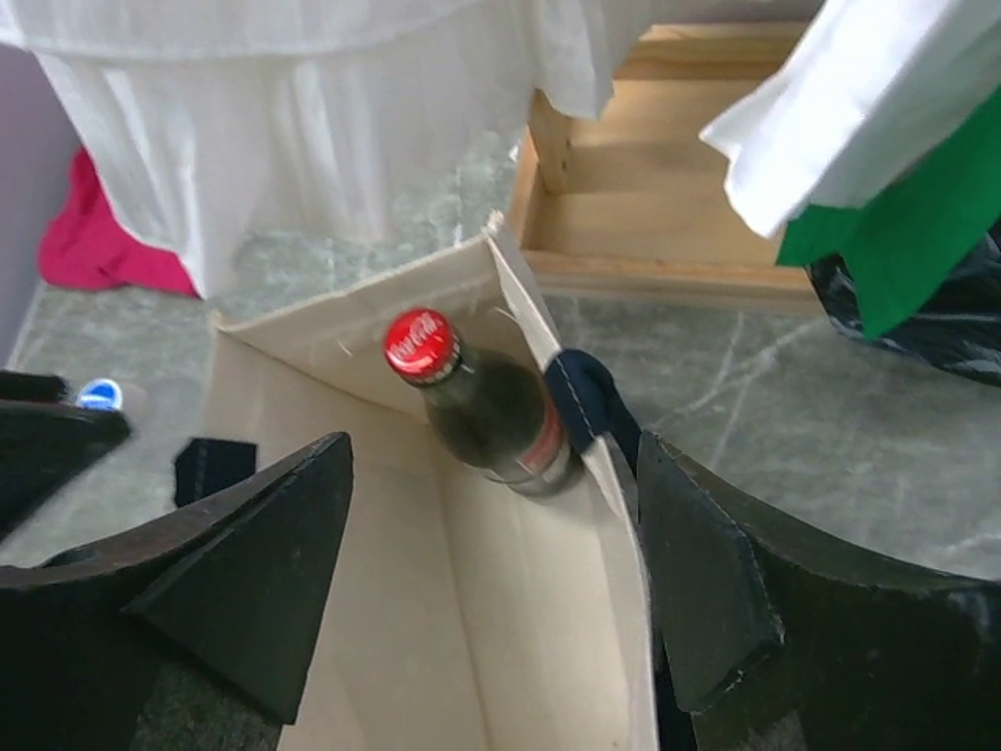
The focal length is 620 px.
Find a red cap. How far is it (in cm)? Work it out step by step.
Pixel: (418, 348)
Opposite edges: (394, 370), (444, 320)
Span in pixels = sqrt((444 - 394)**2 + (370 - 320)**2) = 71 px
Actual span ~ 2.5 cm
Distance from the camera = focal length * actual span / span in pixels = 620 * 2.5 / 71 = 21.8 cm
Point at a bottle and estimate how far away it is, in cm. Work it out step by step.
Pixel: (491, 413)
Opposite edges: (437, 432), (529, 370)
Span in pixels = sqrt((529 - 437)**2 + (432 - 370)**2) = 111 px
Actual span ~ 5.4 cm
Distance from the camera = focal length * actual span / span in pixels = 620 * 5.4 / 111 = 30.2 cm
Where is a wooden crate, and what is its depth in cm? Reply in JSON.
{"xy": [620, 210], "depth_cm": 53.2}
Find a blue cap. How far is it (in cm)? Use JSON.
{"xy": [102, 395], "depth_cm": 34.3}
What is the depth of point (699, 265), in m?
0.455
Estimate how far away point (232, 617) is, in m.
0.087
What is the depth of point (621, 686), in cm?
42.6
